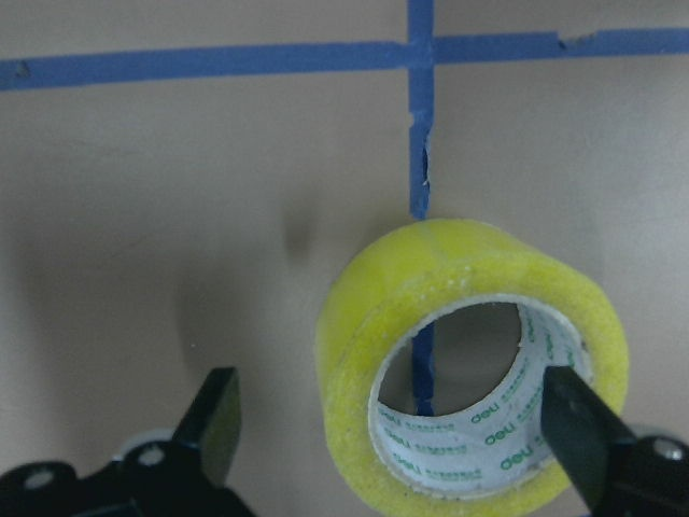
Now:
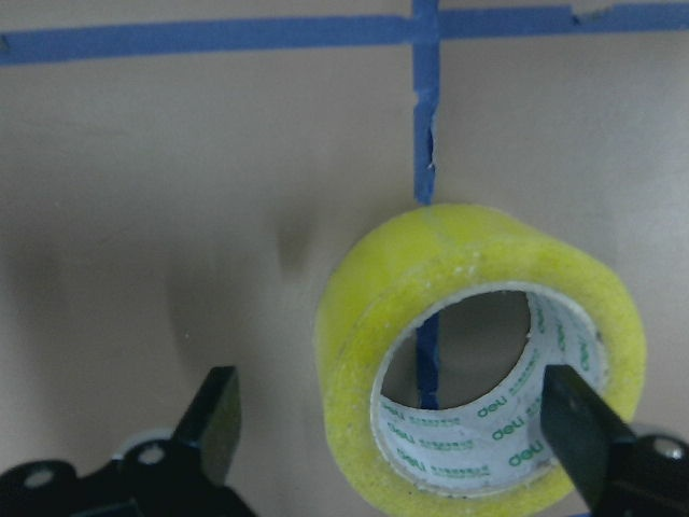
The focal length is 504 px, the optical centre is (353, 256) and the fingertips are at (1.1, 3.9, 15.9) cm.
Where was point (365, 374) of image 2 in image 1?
[363, 381]
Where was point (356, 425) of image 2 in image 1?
[355, 430]
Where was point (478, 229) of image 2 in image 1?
[470, 244]
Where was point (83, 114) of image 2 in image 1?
[98, 134]
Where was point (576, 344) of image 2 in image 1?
[563, 352]
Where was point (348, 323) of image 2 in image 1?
[347, 333]
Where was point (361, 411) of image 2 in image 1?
[359, 417]
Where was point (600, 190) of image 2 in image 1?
[586, 205]
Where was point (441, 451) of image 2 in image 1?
[436, 456]
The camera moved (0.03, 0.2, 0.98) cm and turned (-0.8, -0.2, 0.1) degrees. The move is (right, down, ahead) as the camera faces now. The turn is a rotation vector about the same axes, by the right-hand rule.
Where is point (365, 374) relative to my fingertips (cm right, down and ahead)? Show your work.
In image 1: (363, 381)
Lens distortion: small
Corrected for the turn = (363, 381) rotated by (0.8, 0.2, -0.1) degrees = (365, 374)
Parallax in x = 365 - 365 = 0 px, too small to triangulate
Depth by eye ~ 15.9 cm
Right of the camera = (x - centre x) * depth / focal length = (365 - 353) * 15.9 / 504 = 0.4 cm
Down from the camera = (y - centre y) * depth / focal length = (374 - 256) * 15.9 / 504 = 3.7 cm
From the fingertips = (right, down, depth) - fingertips = (0.4, 3.7, 15.9) - (1.1, 3.9, 15.9) = (-0.7, -0.2, 0.0) cm
Would the fingertips close on that exact spot? yes
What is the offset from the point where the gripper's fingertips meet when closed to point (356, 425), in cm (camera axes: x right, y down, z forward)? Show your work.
In image 1: (355, 430)
Lens distortion: small
Corrected for the turn = (355, 430) rotated by (0.8, 0.2, -0.1) degrees = (357, 422)
Parallax in y = 422 - 425 = -3 px, too small to triangulate
Depth by eye ~ 16.4 cm
Right of the camera = (x - centre x) * depth / focal length = (356 - 353) * 16.4 / 504 = 0.1 cm
Down from the camera = (y - centre y) * depth / focal length = (425 - 256) * 16.4 / 504 = 5.5 cm
From the fingertips = (right, down, depth) - fingertips = (0.1, 5.5, 16.4) - (1.1, 3.9, 15.9) = (-1.0, 1.6, 0.5) cm
Would the fingertips close on that exact spot? maybe
